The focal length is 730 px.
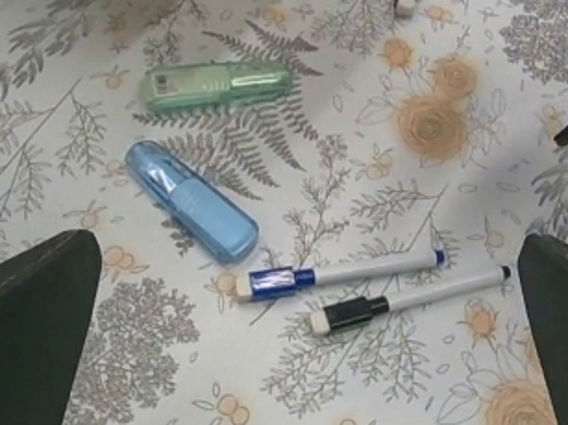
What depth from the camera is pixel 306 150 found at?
414 mm

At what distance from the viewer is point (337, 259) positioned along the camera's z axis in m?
0.389

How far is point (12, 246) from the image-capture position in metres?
0.378

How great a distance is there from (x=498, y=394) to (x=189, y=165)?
202 millimetres

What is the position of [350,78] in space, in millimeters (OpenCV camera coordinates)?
(41, -82, 437)

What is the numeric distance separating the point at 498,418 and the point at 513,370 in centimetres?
2.6

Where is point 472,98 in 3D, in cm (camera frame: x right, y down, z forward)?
(11.6, -7.0, 43.8)

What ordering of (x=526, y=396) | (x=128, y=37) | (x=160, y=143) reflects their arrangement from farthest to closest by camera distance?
(x=128, y=37)
(x=160, y=143)
(x=526, y=396)

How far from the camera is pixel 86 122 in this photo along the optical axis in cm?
41.0

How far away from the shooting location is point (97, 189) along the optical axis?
1.294 feet

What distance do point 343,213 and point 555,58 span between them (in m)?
0.184

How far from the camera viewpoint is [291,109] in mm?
425

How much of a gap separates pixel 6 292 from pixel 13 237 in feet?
0.941

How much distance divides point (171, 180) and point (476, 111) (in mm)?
188

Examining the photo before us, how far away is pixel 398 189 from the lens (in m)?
0.408

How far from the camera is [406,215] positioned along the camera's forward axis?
0.402 meters

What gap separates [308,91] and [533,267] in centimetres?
30.2

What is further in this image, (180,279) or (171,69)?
(171,69)

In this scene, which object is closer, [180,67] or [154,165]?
[154,165]

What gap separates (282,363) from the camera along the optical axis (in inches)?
14.34

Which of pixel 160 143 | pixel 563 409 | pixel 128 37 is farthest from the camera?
pixel 128 37

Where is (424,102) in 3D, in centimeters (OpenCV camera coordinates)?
(8.6, -6.7, 43.5)

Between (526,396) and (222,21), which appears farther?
(222,21)
